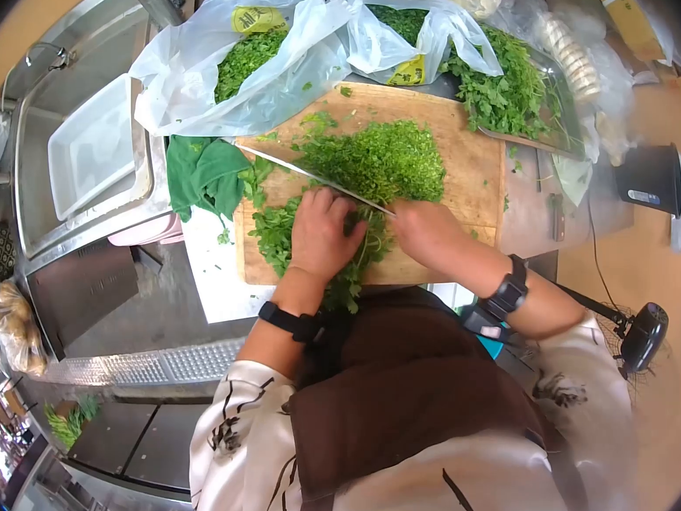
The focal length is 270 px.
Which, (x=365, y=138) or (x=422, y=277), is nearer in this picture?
(x=365, y=138)

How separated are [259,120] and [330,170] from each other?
13.2 centimetres

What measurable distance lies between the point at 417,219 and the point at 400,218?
0.023 meters

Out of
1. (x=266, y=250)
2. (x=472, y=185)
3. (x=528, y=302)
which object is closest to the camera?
(x=528, y=302)

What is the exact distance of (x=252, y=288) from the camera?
18.01 inches

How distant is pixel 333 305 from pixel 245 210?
200mm

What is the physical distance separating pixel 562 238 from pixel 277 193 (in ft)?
2.143

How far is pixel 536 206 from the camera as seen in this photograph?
49.5 cm

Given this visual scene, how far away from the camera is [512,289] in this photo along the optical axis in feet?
0.846

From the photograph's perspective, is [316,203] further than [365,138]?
No

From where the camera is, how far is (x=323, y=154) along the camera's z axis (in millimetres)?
388

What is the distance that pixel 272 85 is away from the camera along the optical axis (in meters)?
0.324

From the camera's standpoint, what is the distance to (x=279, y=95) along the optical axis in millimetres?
334

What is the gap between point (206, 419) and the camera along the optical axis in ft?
0.742

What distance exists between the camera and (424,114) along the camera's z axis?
40.3 centimetres

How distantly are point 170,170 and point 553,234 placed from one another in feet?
2.690

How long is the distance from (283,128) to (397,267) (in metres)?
0.296

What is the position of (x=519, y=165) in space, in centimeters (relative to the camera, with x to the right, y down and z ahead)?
(38.9, -19.9, 47.2)

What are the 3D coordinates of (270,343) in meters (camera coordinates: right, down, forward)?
(-0.083, 0.104, 0.302)

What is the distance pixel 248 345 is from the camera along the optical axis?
0.303 metres

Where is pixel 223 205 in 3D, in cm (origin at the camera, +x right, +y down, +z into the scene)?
(-18.4, -7.9, 39.4)

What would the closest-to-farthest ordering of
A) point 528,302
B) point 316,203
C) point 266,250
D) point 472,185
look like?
point 528,302 → point 316,203 → point 266,250 → point 472,185
